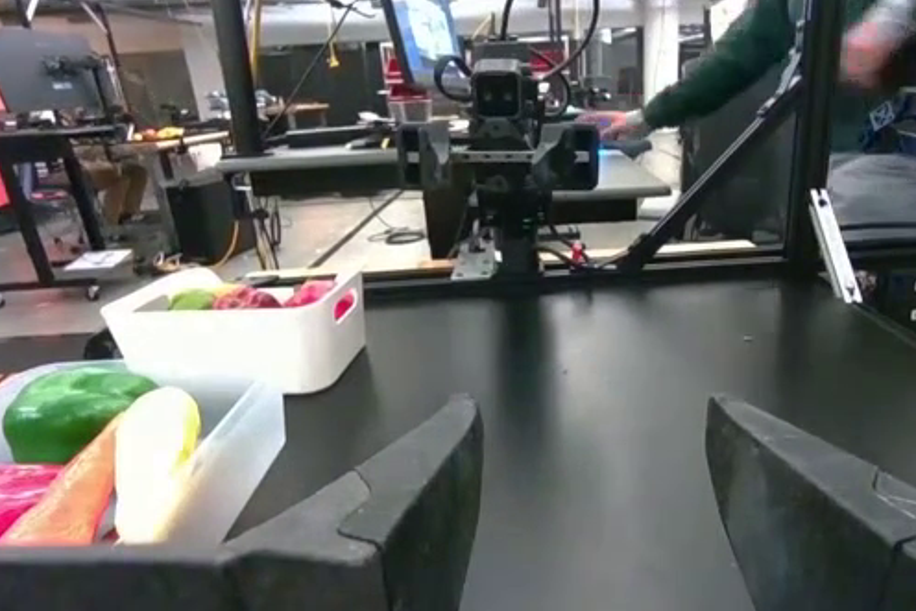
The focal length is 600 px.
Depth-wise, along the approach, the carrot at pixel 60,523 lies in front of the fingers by 5.2 in.
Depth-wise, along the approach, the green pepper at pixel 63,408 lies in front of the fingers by 9.3 in.
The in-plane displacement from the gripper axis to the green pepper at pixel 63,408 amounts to 12.4 in to the left and 5.0 in down.
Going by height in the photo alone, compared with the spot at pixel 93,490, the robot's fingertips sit higher.
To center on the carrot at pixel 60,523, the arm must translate left.
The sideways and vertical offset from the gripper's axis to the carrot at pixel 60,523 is 9.4 in to the left and 5.2 in down.
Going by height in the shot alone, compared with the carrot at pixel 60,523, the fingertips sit higher.
